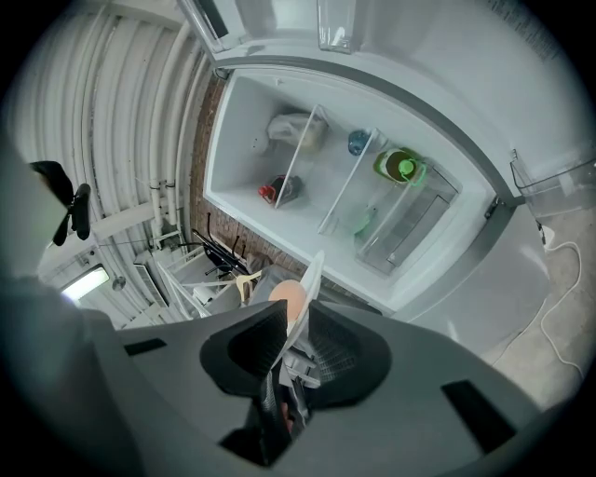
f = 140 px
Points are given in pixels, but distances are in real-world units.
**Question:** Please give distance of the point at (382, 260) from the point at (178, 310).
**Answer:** 429.4 cm

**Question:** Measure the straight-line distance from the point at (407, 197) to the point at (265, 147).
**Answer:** 59.4 cm

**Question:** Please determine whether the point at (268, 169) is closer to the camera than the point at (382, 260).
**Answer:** nope

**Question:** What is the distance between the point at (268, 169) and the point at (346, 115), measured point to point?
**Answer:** 46.8 cm

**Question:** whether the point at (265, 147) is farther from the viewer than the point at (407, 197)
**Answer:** yep

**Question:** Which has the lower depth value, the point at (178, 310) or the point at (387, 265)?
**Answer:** the point at (387, 265)

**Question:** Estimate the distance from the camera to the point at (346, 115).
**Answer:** 35.0 cm

